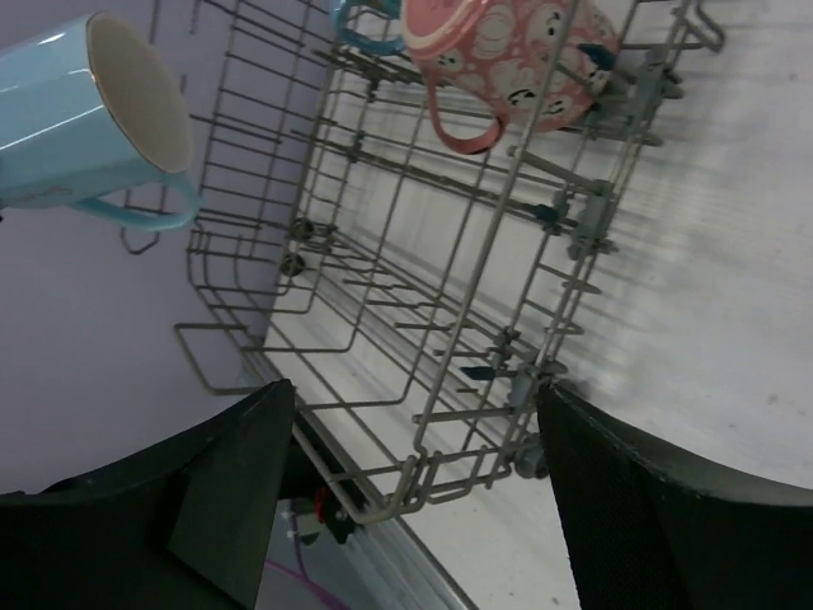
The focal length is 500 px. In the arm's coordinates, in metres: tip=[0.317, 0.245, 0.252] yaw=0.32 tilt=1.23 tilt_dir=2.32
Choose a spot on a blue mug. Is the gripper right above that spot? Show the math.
Blue mug: at (94, 120)
Spot straight below the gripper: (710, 382)
Offset right in the picture ≈ -0.143 m
Offset up in the picture ≈ 0.118 m
Picture right, in the arm's axes = (cos(yaw), sin(yaw)) = (cos(0.32), sin(0.32)) = (0.949, 0.315)
Picture up, in the arm's axes = (-sin(yaw), cos(yaw)) = (-0.315, 0.949)
Move = offset right × picture right + offset up × picture up = -0.143 × (0.949, 0.315) + 0.118 × (-0.315, 0.949) = (-0.173, 0.067) m
New position = tip + move = (0.317, 0.245) + (-0.173, 0.067) = (0.144, 0.312) m
Distance to move = √((-0.173)² + 0.067²) = 0.186 m
Lined up (within 0.02 m)? 0.186 ≥ 0.02, so no
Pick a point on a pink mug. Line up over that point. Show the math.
Pink mug: at (489, 47)
Spot straight below the gripper: (710, 382)
Offset right in the picture ≈ -0.048 m
Offset up in the picture ≈ 0.182 m
Picture right, in the arm's axes = (cos(yaw), sin(yaw)) = (cos(0.32), sin(0.32)) = (0.949, 0.315)
Picture up, in the arm's axes = (-sin(yaw), cos(yaw)) = (-0.315, 0.949)
Move = offset right × picture right + offset up × picture up = -0.048 × (0.949, 0.315) + 0.182 × (-0.315, 0.949) = (-0.103, 0.158) m
New position = tip + move = (0.317, 0.245) + (-0.103, 0.158) = (0.214, 0.403) m
Distance to move = √((-0.103)² + 0.158²) = 0.189 m
Lined up before moving (within 0.02 m)? 0.189 ≥ 0.02, so no
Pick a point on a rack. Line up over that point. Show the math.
Rack: at (422, 267)
Spot straight below the gripper: (710, 382)
Offset right in the picture ≈ -0.265 m
Offset up in the picture ≈ 0.122 m
Picture right, in the arm's axes = (cos(yaw), sin(yaw)) = (cos(0.32), sin(0.32)) = (0.949, 0.315)
Picture up, in the arm's axes = (-sin(yaw), cos(yaw)) = (-0.315, 0.949)
Move = offset right × picture right + offset up × picture up = -0.265 × (0.949, 0.315) + 0.122 × (-0.315, 0.949) = (-0.290, 0.032) m
New position = tip + move = (0.317, 0.245) + (-0.290, 0.032) = (0.027, 0.277) m
Distance to move = √((-0.290)² + 0.032²) = 0.292 m
Lined up before moving (within 0.02 m)? 0.292 ≥ 0.02, so no
